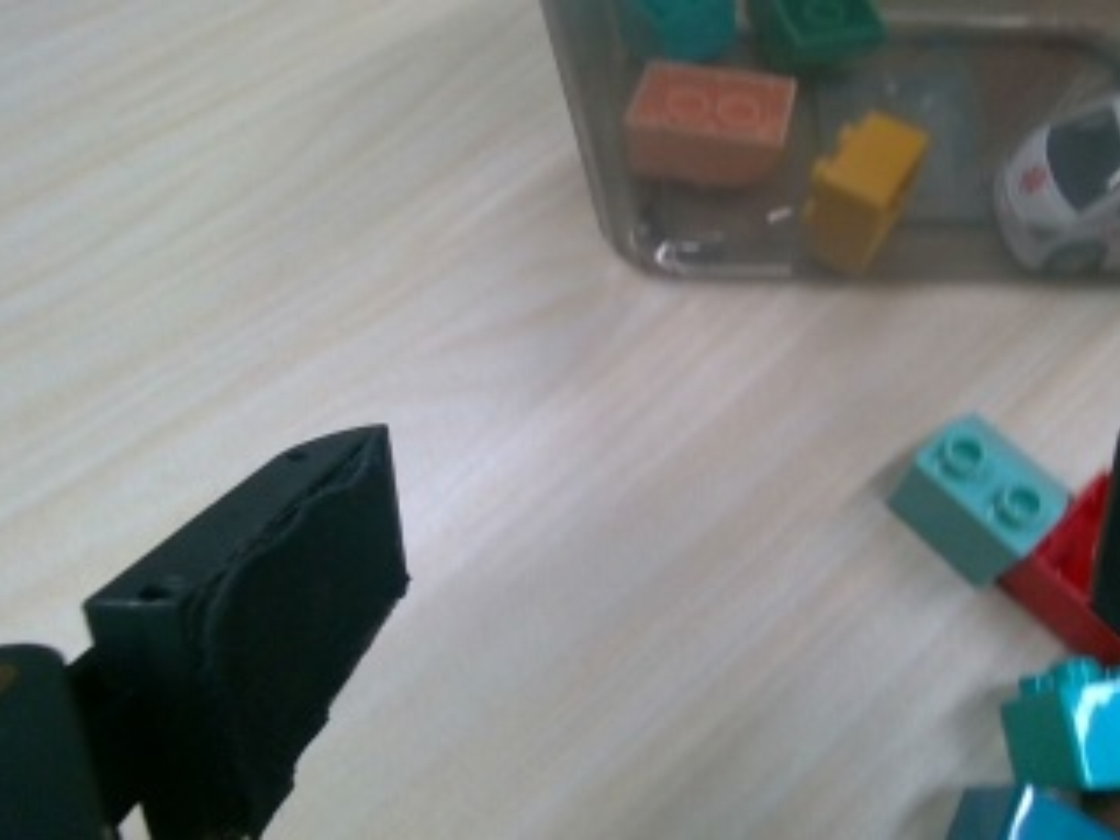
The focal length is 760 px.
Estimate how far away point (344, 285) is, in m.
0.238
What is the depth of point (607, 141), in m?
0.184
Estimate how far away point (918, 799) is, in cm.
17.0
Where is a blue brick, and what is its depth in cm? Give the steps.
Pixel: (974, 498)
Opposite edges: (922, 448), (1031, 547)
Size in pixels = sqrt((1031 - 922)^2 + (547 - 448)^2) = 147 px
Physical size: about 3.2 cm
Depth = focal length * physical size / size in pixels = 760 * 3.2 / 147 = 16.5 cm
